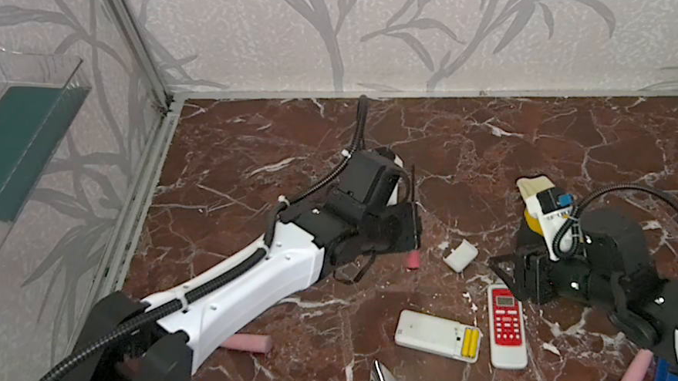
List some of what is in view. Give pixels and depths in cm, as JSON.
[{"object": "white remote control", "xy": [460, 257], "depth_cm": 100.2}]
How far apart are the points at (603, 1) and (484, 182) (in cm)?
42.8
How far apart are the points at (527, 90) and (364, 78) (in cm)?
36.9
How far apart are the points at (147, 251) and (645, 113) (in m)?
1.030
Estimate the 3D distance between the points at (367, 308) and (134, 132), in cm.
64.1
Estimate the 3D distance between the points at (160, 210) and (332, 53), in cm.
46.3
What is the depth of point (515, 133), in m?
1.187
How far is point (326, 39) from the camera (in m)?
1.183
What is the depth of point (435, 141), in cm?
117.2
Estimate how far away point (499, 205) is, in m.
1.074
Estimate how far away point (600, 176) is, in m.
1.122
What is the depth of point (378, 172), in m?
0.666
